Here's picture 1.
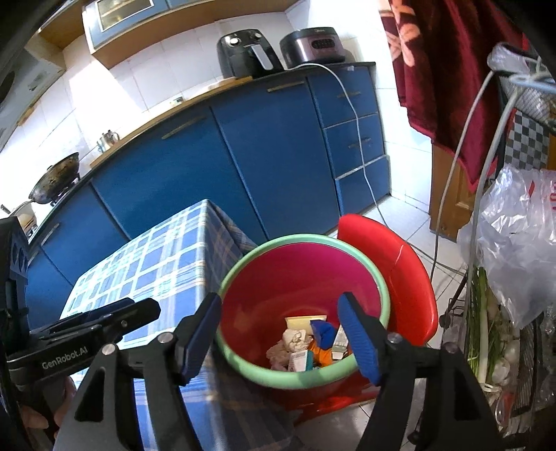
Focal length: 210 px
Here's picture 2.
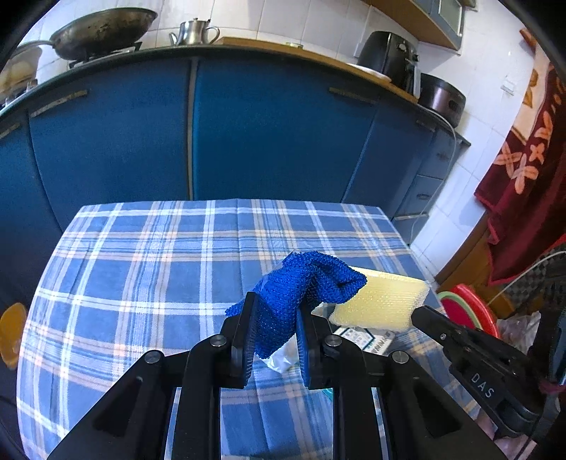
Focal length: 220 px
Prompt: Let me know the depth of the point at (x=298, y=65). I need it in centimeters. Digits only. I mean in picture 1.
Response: 70.4

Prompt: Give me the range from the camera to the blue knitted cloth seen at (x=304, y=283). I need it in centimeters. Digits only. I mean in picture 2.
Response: 10.1

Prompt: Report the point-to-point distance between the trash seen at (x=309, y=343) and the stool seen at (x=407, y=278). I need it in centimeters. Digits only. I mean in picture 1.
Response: 26.3

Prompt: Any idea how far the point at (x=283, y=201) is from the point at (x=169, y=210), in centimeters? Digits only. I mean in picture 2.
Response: 17.3

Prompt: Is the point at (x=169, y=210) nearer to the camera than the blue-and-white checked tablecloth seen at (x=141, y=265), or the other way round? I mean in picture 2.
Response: blue-and-white checked tablecloth seen at (x=141, y=265)

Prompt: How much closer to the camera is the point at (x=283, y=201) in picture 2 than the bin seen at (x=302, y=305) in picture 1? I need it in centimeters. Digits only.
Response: 11.2

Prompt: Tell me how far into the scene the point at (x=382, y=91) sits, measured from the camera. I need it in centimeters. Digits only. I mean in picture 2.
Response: 43.4

